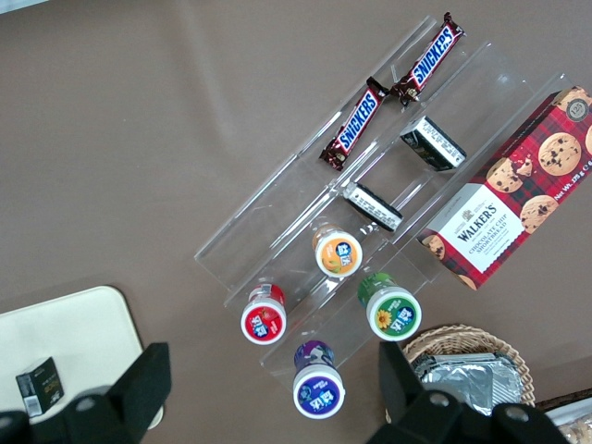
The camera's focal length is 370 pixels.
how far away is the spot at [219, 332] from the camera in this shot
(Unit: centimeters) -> 58.5 centimeters or so.
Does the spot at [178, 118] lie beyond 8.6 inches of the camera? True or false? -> true
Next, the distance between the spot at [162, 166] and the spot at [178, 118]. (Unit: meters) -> Around 0.076 meters.
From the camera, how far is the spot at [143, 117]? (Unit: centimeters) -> Somewhere near 54.2 centimeters.
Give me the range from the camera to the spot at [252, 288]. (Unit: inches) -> Approximately 21.3 inches.
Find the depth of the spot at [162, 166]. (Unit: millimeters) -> Depth: 551 millimeters.
